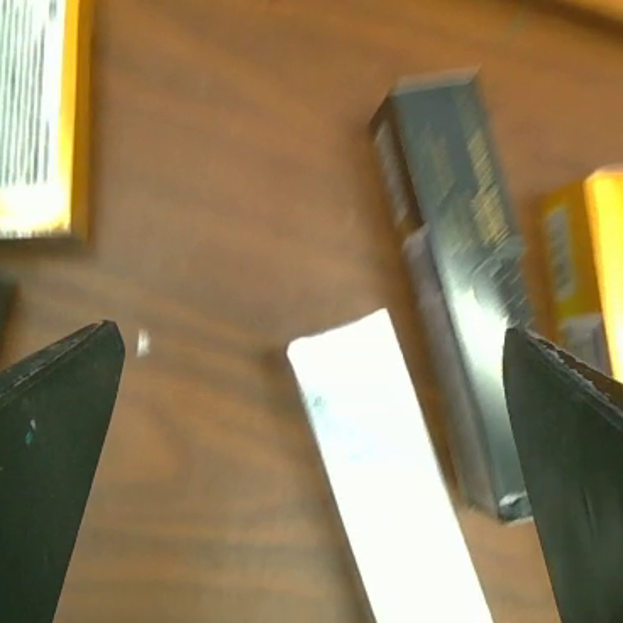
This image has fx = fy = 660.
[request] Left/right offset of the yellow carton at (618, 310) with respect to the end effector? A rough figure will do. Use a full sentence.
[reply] To line the gripper up with the yellow carton at (618, 310), it needs to move 13 centimetres right.
